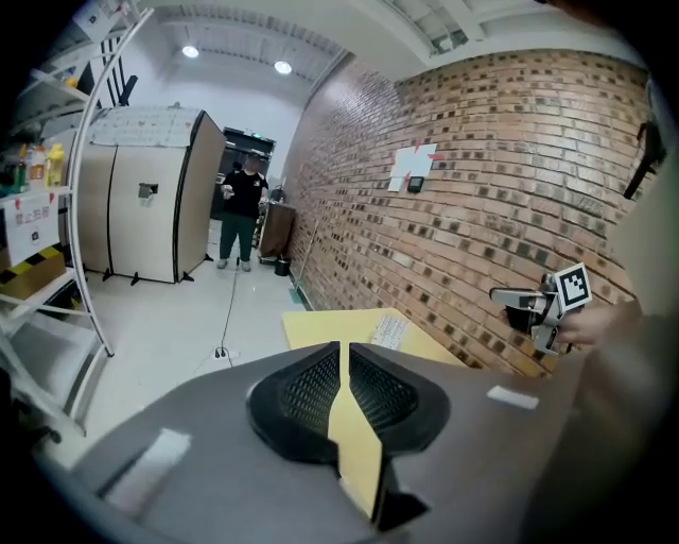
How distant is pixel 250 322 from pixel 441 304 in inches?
60.16

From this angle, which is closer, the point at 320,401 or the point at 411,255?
the point at 320,401

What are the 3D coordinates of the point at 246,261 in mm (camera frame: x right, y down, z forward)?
(-1427, -80, 2213)

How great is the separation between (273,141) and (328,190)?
4.722 meters

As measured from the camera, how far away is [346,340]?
0.499 metres

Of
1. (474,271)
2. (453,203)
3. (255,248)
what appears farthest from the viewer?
(255,248)

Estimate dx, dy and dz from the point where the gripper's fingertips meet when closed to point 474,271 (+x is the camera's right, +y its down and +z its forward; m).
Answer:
(0.535, -0.036, 0.432)

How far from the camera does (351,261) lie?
1.236 metres

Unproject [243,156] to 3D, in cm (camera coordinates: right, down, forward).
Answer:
(-319.1, -361.0, 413.4)

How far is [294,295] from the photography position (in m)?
2.048

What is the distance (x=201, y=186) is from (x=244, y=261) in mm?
1194

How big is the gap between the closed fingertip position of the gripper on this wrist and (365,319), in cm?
57.9

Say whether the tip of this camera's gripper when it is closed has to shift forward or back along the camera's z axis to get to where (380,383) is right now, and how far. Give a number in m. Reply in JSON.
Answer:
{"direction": "back", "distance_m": 0.032}

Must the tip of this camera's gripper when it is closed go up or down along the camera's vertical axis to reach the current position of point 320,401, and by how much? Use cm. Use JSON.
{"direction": "down", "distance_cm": 3.3}

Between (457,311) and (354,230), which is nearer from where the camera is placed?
(457,311)

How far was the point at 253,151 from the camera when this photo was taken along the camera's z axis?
13.757 feet

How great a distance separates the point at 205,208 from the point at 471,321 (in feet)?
9.279

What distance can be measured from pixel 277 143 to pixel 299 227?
170.64 inches

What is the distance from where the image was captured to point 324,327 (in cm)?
52.4

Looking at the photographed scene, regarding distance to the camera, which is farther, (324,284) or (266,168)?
(266,168)

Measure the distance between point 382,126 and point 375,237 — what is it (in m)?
0.973

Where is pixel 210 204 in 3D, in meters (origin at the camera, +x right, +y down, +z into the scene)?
(-1.887, -0.906, 1.848)

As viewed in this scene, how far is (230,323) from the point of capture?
1.236m

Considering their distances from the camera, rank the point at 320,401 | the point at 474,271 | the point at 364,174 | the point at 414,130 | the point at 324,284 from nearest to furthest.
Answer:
the point at 320,401, the point at 474,271, the point at 414,130, the point at 364,174, the point at 324,284

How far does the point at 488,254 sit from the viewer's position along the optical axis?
498mm

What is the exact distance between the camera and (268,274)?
238.0cm

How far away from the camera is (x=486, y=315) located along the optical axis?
0.482 meters
